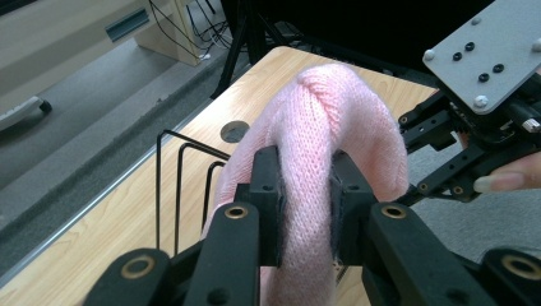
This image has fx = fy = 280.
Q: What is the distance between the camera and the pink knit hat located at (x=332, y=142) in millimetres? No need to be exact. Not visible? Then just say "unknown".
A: 96
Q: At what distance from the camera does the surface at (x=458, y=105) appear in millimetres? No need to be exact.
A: 173
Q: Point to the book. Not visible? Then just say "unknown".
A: unknown
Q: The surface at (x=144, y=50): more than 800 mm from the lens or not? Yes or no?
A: yes
